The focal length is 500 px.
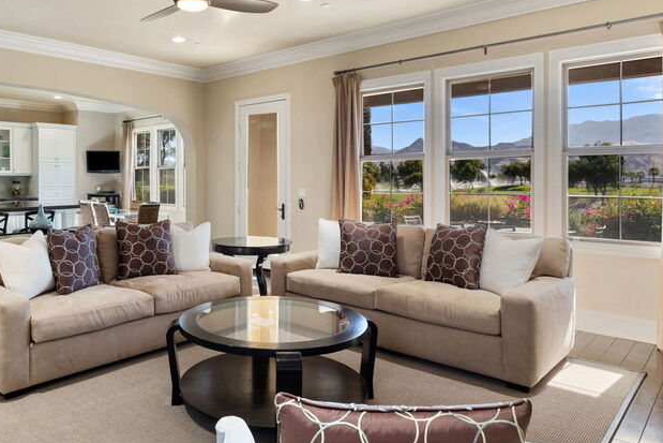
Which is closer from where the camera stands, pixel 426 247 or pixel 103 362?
pixel 103 362

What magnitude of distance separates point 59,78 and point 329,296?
159 inches

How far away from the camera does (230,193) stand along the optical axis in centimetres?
693

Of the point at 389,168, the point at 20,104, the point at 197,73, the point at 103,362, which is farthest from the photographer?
the point at 20,104

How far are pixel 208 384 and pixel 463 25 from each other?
13.2 ft

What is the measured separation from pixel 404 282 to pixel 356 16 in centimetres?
265

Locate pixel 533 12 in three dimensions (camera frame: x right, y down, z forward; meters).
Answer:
(1.72, -1.84, 4.65)

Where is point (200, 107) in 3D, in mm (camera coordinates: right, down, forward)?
(-1948, -1689, 7125)

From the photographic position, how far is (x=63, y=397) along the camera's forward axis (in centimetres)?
285

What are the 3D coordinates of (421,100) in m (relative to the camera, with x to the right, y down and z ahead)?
(0.89, -1.27, 5.37)

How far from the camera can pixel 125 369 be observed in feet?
10.9

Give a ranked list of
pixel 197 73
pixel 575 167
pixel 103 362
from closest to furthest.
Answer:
pixel 103 362 → pixel 575 167 → pixel 197 73

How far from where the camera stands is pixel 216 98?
22.9 feet

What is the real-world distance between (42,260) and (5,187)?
276 inches

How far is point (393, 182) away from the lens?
5630 mm

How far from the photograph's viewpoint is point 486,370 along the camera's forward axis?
353 cm

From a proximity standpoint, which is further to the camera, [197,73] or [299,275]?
[197,73]

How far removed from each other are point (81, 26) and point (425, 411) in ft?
16.8

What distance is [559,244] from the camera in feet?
13.3

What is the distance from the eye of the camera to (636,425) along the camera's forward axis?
3.09 meters

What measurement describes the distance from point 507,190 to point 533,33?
1394mm

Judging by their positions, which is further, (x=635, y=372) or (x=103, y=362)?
(x=635, y=372)

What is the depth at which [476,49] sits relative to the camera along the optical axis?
195 inches
